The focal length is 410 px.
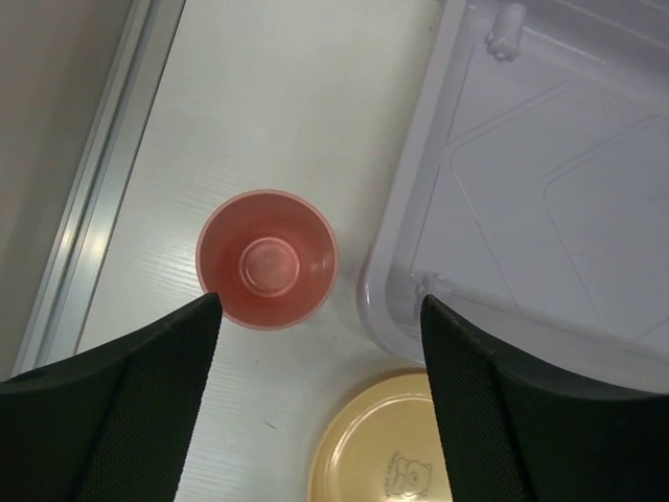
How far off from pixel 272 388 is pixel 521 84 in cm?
39.7

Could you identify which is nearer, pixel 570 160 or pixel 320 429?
pixel 320 429

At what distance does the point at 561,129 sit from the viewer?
43.2 centimetres

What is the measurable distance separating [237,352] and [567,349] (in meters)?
0.326

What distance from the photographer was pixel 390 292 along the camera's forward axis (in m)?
0.389

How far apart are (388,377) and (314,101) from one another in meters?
0.272

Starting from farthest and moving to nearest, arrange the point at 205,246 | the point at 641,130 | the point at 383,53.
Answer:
the point at 641,130 > the point at 383,53 > the point at 205,246

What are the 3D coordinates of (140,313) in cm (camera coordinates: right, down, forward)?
(-17.0, 5.1, 35.8)

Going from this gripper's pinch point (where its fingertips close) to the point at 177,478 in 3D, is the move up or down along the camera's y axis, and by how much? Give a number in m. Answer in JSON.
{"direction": "down", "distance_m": 0.045}

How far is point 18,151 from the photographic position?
31.4 centimetres

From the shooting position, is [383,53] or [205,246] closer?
[205,246]

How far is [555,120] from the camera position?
432 mm

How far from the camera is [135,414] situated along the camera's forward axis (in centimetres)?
8.7

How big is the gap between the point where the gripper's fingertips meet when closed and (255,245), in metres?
0.235

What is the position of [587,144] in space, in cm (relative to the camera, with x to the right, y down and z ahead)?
(27.2, -11.8, 43.6)

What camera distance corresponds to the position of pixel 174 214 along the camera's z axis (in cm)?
36.8

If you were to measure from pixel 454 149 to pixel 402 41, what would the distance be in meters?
0.122

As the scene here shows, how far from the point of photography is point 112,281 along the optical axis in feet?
1.168

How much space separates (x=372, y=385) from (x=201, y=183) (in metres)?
0.244

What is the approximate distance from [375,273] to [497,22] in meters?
0.323

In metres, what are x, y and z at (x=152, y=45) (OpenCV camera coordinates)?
(-0.175, -0.201, 0.390)

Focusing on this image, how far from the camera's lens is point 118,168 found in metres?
0.368

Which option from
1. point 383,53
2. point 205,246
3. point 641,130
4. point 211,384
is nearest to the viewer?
point 205,246

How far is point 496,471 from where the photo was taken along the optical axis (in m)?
0.079

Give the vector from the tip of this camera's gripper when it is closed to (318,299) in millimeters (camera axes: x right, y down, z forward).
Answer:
(-4, 12, 113)

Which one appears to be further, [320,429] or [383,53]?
[383,53]

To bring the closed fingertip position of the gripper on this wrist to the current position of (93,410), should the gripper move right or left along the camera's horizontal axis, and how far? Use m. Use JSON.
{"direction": "left", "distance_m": 0.037}
